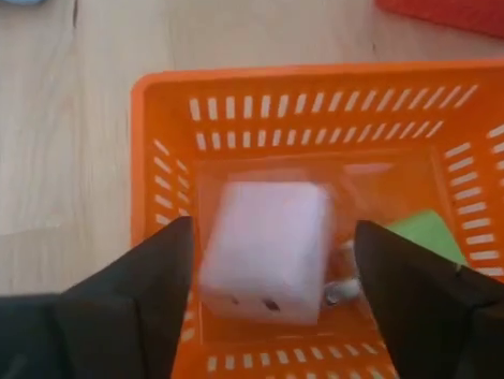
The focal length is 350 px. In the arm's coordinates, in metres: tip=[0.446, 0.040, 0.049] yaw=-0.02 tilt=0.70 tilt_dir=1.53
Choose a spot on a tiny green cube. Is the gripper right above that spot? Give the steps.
Tiny green cube: pixel (424, 234)
Where the gripper would land: (276, 250)
Gap right in the picture ~ 0.059 m
Gap up in the picture ~ 0.009 m
Picture right, in the arm's axes = (cos(yaw), sin(yaw)) = (cos(-0.02), sin(-0.02)) = (1.000, -0.020)
Picture up, in the arm's axes = (-sin(yaw), cos(yaw)) = (0.020, 1.000)
Move = gap right * picture right + gap up * picture up = 0.059 * (1.000, -0.020) + 0.009 * (0.020, 1.000) = (0.059, 0.008) m
Goal = tip + move = (0.446, 0.040) + (0.059, 0.008) = (0.505, 0.048) m
Distance to move = sqrt(0.059**2 + 0.008**2) = 0.060 m
Lined up (within 0.02 m)? 0.060 >= 0.02, so no
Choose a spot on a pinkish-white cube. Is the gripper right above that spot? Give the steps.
Pinkish-white cube: pixel (265, 250)
Where the gripper would land: (276, 250)
Gap right in the picture ~ -0.004 m
Gap up in the picture ~ 0.000 m
Picture right, in the arm's axes = (cos(yaw), sin(yaw)) = (cos(-0.02), sin(-0.02)) = (1.000, -0.020)
Picture up, in the arm's axes = (-sin(yaw), cos(yaw)) = (0.020, 1.000)
Move = gap right * picture right + gap up * picture up = -0.004 * (1.000, -0.020) + 0.000 * (0.020, 1.000) = (-0.004, 0.000) m
Goal = tip + move = (0.446, 0.040) + (-0.004, 0.000) = (0.442, 0.040) m
Distance to move = sqrt((-0.004)**2 + 0.000**2) = 0.004 m
Lined up (within 0.02 m)? 0.004 < 0.02, so yes
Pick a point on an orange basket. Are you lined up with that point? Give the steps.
Orange basket: pixel (336, 79)
Where the gripper would land: (276, 250)
Gap right in the picture ~ 0.022 m
Gap up in the picture ~ 0.061 m
Picture right, in the arm's axes = (cos(yaw), sin(yaw)) = (cos(-0.02), sin(-0.02)) = (1.000, -0.020)
Picture up, in the arm's axes = (-sin(yaw), cos(yaw)) = (0.020, 1.000)
Move = gap right * picture right + gap up * picture up = 0.022 * (1.000, -0.020) + 0.061 * (0.020, 1.000) = (0.023, 0.061) m
Goal = tip + move = (0.446, 0.040) + (0.023, 0.061) = (0.469, 0.101) m
Distance to move = sqrt(0.023**2 + 0.061**2) = 0.065 m
Lined up (within 0.02 m)? 0.065 >= 0.02, so no
